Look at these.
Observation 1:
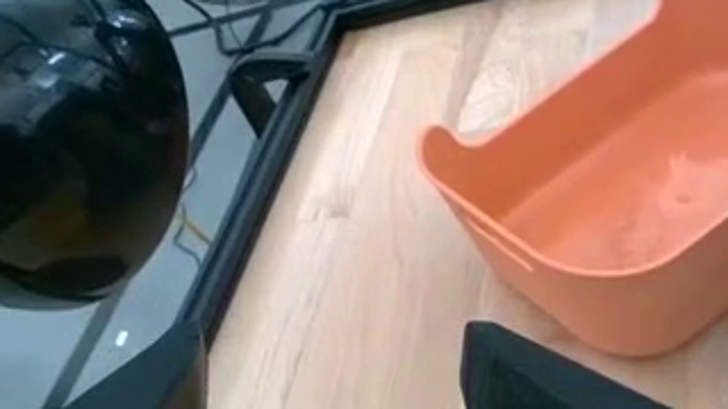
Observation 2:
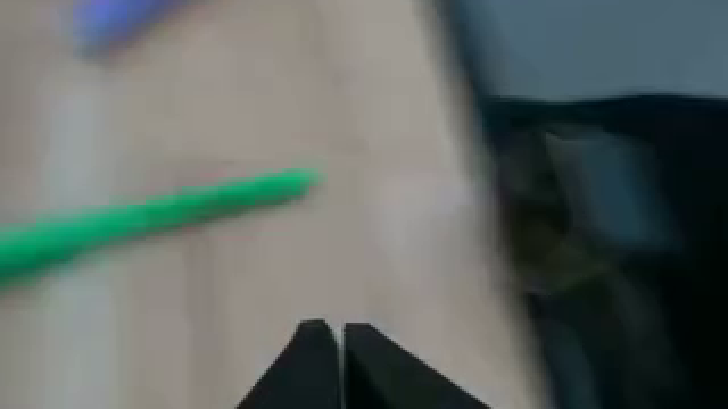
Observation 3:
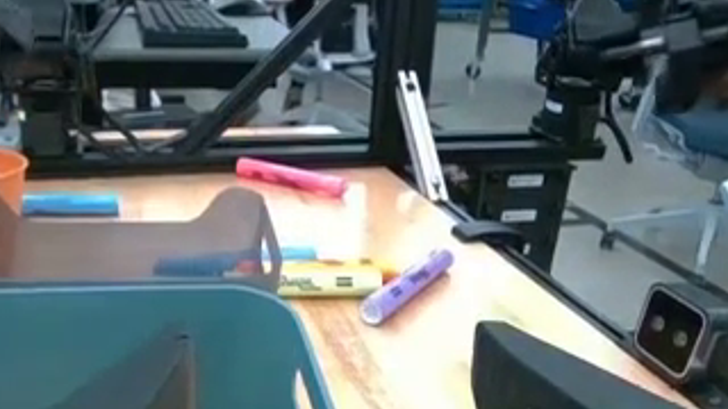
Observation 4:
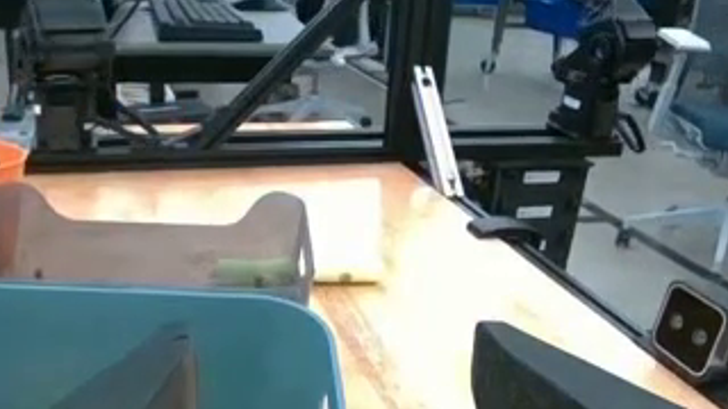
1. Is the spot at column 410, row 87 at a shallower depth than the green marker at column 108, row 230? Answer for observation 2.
No.
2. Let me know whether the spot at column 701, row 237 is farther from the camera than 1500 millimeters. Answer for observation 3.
Yes.
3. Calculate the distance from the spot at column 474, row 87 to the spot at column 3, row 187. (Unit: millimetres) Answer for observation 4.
roughly 4408 millimeters
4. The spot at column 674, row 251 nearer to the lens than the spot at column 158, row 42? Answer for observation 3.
No.
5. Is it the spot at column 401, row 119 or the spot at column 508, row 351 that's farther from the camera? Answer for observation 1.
The spot at column 401, row 119, it's more distant.
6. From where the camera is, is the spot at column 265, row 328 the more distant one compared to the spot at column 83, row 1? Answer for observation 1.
Yes.
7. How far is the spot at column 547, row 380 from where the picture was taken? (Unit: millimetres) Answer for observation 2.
Roughly 258 millimeters.
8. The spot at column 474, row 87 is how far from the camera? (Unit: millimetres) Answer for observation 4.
It's about 4691 millimeters away.
